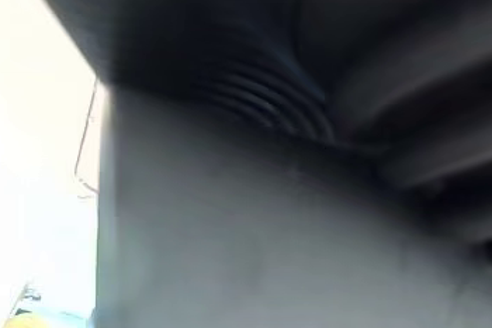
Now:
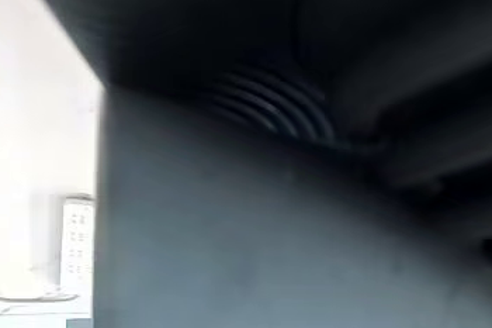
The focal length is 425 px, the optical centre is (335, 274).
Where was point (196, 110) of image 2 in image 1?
on the gripper
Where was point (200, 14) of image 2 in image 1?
on the gripper
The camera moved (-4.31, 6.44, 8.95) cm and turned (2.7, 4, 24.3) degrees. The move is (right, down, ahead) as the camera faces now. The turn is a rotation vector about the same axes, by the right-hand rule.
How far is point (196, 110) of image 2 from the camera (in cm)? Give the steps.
Match in image 1: it moves with the camera, so can't triangulate
Depth ≈ 6.6 cm
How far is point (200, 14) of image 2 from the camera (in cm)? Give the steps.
Match in image 1: it moves with the camera, so can't triangulate
Depth ≈ 5.2 cm
